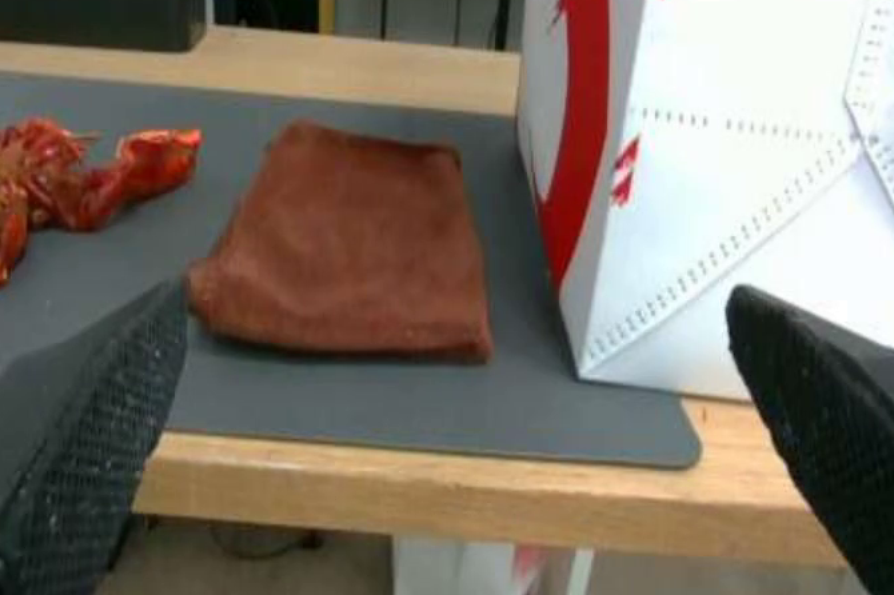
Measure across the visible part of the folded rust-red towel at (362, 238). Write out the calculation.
True size ≈ 13.7 cm
Endpoints: (222, 232), (480, 244)
Apparent size = sqrt((480 - 222)^2 + (244 - 232)^2) = 258 px
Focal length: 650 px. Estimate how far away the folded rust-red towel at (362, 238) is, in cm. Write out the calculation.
Distance from the camera = focal length * true size / apparent size = 650 * 13.7 / 258 = 34.5 cm
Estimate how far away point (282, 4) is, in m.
2.359
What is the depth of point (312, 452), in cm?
24.8
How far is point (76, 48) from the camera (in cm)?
68.3
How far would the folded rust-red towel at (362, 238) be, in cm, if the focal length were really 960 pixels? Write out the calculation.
Distance from the camera = focal length * true size / apparent size = 960 * 13.7 / 258 = 51.0 cm
